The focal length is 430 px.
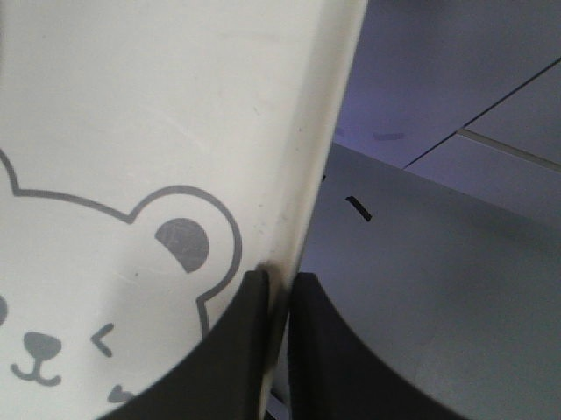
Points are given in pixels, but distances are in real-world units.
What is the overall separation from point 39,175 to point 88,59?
0.126ft

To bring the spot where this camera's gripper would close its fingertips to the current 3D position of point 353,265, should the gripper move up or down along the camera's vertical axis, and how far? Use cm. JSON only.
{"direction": "down", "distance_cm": 14.2}

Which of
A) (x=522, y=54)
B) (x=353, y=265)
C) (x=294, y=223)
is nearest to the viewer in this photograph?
(x=294, y=223)

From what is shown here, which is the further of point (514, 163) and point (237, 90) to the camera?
point (514, 163)

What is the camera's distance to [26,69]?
0.14 m

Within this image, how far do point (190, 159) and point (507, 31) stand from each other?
14.11 inches

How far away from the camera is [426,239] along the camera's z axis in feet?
3.47

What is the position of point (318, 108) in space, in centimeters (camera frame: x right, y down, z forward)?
(1.2, -2.6, 12.9)

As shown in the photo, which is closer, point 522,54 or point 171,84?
point 171,84

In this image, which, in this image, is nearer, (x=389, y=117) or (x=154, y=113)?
(x=154, y=113)

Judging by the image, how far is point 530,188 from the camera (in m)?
0.74

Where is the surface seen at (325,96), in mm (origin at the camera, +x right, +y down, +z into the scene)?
(14, -29, 129)

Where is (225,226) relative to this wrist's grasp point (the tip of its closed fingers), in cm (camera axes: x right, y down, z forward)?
(-1.6, -2.1, 1.1)

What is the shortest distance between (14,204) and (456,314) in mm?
1062

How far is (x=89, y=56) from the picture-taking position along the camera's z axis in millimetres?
134

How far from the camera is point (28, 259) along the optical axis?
13.5cm

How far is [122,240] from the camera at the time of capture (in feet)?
0.44

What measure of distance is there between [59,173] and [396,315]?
3.324 feet

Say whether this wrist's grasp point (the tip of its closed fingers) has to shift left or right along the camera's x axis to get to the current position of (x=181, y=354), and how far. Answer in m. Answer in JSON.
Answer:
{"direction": "left", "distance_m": 0.029}

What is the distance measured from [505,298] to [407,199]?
32.1 centimetres

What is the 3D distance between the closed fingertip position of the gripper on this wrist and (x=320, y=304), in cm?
2.5

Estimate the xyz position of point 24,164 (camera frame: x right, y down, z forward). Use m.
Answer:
(-0.078, -0.009, 0.135)

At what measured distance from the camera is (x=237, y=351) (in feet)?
0.26

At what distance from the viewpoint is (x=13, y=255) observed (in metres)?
0.14

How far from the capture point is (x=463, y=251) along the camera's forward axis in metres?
1.05

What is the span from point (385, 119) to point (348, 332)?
0.65m

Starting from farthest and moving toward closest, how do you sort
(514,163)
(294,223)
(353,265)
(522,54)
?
(353,265) > (514,163) > (522,54) > (294,223)
